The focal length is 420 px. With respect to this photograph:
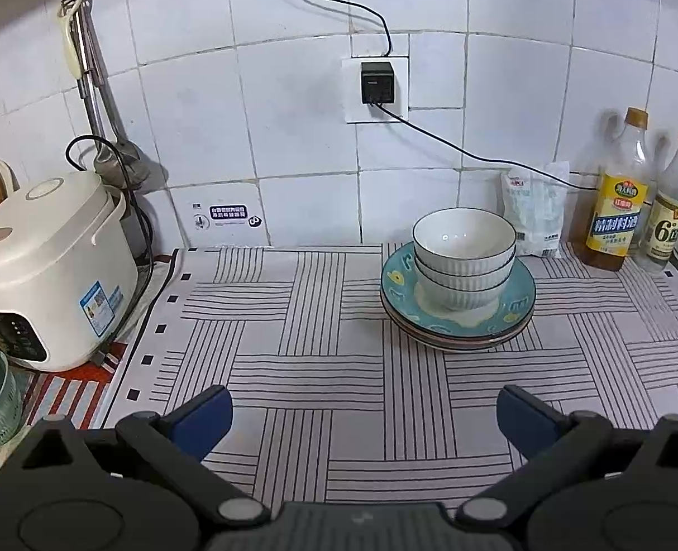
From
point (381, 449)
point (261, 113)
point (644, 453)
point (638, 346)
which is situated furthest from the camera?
point (261, 113)

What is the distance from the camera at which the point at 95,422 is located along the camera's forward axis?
15.22 inches

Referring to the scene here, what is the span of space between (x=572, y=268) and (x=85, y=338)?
698mm

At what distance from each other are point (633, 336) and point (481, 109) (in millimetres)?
381

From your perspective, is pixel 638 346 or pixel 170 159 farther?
pixel 170 159

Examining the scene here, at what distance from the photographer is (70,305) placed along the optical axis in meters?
0.420

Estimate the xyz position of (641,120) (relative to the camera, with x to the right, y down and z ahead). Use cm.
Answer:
(43.5, -23.9, 46.5)

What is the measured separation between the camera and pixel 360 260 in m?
0.622

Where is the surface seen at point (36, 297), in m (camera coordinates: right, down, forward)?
(-0.341, 0.017, 0.382)

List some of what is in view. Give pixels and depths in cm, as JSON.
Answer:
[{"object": "white rice cooker", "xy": [42, 264], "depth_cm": 38.2}]

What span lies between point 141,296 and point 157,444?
1.812 ft

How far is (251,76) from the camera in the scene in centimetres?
52.3

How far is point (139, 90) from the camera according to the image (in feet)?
1.712

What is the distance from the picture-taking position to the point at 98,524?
0.050 metres

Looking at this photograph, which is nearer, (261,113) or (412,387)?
(412,387)

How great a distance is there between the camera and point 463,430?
0.373m

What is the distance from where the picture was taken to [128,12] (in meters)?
0.448

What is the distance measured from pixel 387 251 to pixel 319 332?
20.2 cm
